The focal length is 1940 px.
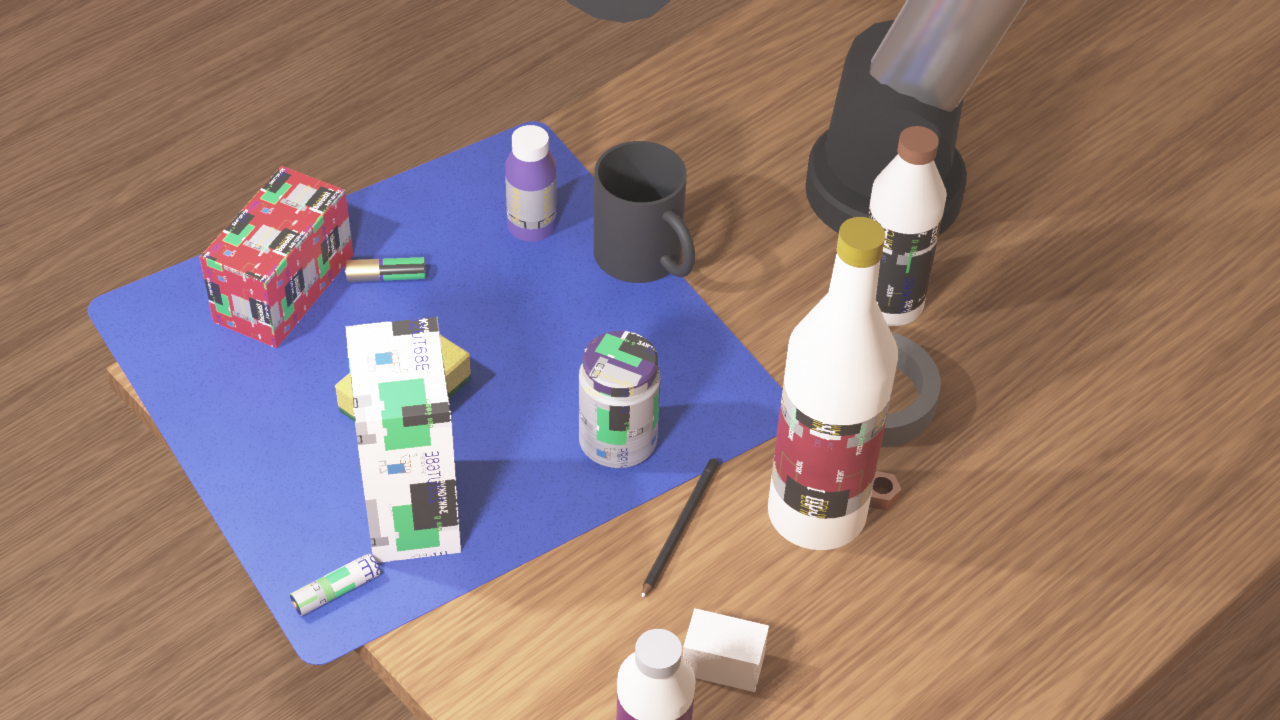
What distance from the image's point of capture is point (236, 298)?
1.549 metres

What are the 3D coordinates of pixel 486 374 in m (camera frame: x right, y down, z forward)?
(-0.124, 0.012, 1.563)

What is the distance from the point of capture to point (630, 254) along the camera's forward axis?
1608mm

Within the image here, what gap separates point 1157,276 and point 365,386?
2.343ft

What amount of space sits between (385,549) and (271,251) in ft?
0.888

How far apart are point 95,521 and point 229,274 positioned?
0.902 m

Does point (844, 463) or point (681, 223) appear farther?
point (681, 223)

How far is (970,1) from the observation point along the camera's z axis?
1.491m

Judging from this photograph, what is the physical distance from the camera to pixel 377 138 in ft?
9.115

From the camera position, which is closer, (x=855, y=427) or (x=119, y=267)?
(x=855, y=427)

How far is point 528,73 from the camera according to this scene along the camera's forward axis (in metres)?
2.879

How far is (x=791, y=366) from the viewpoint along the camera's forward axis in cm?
134.1

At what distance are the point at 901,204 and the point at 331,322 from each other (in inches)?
18.64

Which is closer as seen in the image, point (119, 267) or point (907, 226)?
point (907, 226)

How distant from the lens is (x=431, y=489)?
4.540 feet

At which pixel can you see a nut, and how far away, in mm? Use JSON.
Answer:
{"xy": [888, 485], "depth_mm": 1495}

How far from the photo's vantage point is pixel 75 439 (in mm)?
2408

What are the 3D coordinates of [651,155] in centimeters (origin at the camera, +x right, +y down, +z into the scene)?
(1.0, -17.1, 162.0)

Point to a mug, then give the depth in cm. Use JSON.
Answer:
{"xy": [637, 227], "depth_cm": 158.3}
